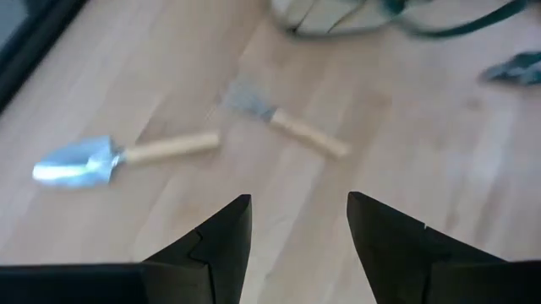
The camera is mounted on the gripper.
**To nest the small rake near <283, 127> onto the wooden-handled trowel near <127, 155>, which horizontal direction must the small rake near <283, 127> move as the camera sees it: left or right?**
Left.

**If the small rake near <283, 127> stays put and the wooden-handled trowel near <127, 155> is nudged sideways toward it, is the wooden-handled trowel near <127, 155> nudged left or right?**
Right.

